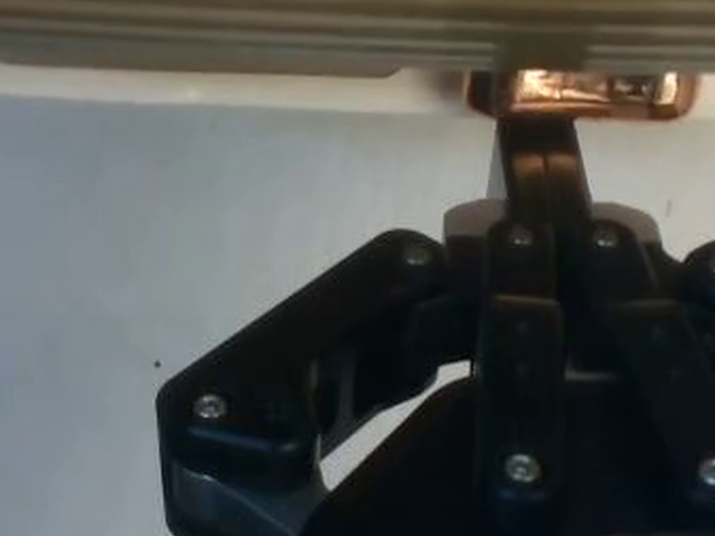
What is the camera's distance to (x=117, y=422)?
439 millimetres

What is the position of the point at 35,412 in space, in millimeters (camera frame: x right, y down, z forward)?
(-110, 49, 437)

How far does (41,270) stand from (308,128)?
0.324 ft

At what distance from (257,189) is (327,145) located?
27 mm

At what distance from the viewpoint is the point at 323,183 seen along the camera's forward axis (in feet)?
1.353

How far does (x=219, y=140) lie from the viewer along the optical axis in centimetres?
40.6

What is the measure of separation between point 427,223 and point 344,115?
0.044m

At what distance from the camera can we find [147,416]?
17.28 inches

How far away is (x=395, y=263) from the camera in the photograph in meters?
0.181

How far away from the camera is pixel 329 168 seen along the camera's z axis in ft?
1.348

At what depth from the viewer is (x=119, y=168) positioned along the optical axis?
0.408m

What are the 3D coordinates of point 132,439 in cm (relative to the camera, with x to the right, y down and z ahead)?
(-7.8, 5.9, 44.2)

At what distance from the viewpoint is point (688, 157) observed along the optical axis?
1.358 feet

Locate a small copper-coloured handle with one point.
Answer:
(578,94)
